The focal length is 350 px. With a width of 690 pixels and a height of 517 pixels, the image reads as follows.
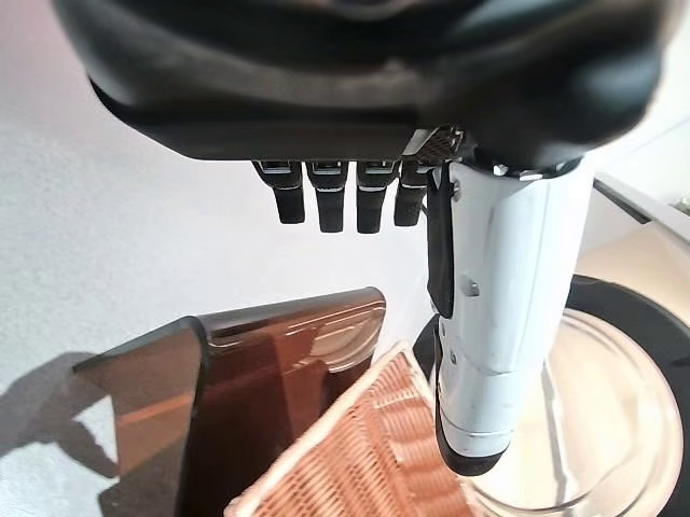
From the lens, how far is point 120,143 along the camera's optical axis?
0.65 metres

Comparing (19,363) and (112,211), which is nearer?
(19,363)

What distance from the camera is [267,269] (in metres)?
0.79

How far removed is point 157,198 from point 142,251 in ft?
0.39

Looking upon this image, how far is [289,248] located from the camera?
86.5 cm

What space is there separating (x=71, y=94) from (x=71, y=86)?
1.8 cm

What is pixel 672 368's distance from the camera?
43.1 centimetres

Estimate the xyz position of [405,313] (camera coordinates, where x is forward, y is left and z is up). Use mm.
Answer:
(1153, -169, -199)

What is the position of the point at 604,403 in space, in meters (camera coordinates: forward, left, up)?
(0.437, -0.313, -0.188)

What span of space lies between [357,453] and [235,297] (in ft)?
1.40

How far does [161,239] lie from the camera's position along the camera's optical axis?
0.63m

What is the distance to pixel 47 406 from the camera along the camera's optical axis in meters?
0.43

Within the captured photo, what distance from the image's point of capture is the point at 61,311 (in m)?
0.48

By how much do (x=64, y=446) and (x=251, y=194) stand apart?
1.892ft

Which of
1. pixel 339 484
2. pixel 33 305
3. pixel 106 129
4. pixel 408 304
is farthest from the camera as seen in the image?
pixel 408 304

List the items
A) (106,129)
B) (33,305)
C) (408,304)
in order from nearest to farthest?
(33,305), (106,129), (408,304)

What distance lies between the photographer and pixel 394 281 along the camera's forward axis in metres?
1.18

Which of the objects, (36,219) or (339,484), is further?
(36,219)

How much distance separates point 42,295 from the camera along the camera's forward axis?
0.47m

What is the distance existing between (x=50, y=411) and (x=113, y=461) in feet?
0.34

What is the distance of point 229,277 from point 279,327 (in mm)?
430

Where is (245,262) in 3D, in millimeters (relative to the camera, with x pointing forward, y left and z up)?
(752, 235, -18)

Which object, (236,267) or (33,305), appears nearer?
(33,305)
